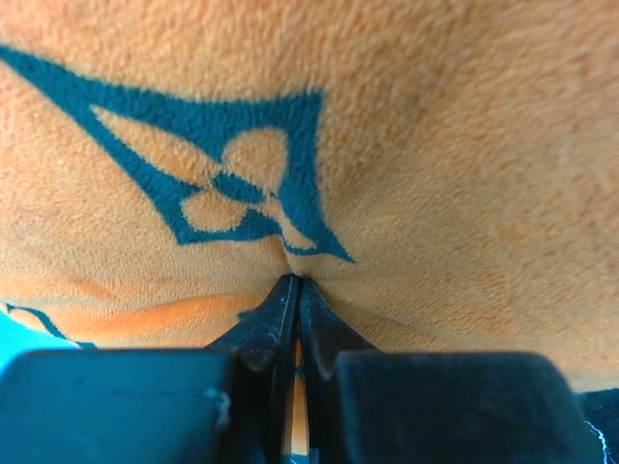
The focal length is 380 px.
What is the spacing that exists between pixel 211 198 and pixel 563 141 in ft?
0.263

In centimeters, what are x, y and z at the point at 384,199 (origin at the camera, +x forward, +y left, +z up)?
(9.1, -2.0, 0.8)

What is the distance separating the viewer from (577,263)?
0.097 meters

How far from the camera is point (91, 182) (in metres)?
0.097

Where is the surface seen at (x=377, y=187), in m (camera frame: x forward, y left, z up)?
(0.089, -0.018, 0.011)

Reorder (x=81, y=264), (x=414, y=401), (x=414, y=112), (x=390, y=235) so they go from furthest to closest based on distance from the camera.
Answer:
1. (x=81, y=264)
2. (x=390, y=235)
3. (x=414, y=112)
4. (x=414, y=401)

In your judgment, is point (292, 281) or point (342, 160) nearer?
point (342, 160)

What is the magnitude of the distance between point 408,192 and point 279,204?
32 mm

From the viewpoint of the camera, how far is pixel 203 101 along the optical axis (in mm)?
79

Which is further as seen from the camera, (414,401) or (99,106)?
(99,106)

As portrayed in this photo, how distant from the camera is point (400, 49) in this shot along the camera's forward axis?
2.66 inches

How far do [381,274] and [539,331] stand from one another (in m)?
0.054

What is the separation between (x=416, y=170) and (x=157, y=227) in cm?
7.1

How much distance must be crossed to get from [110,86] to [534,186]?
0.094 m

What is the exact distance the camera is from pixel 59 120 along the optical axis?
86mm

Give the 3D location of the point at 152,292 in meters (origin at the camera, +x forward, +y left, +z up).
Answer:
(0.132, 0.052, -0.020)

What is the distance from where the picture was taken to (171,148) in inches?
3.46

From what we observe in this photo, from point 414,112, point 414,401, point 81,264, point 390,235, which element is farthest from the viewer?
point 81,264

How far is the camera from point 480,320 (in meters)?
0.117

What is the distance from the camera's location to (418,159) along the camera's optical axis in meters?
0.083

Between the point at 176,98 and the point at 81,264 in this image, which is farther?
the point at 81,264

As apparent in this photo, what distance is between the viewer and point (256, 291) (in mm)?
132

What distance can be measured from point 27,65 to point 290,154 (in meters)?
0.057
